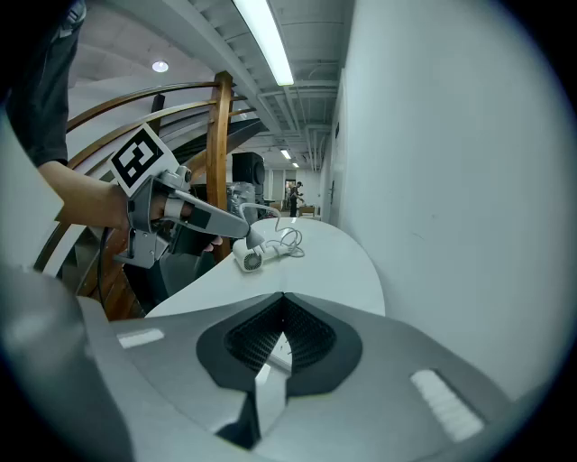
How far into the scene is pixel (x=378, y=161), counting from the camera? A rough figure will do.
0.43 m
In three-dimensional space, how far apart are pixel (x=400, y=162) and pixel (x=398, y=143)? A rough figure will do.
0.06 m
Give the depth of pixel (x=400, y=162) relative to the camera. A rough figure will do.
0.29 m
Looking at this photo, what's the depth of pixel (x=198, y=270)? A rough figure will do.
1.11 m
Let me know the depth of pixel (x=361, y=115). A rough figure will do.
0.54 m
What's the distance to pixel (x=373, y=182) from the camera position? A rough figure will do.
0.48 m
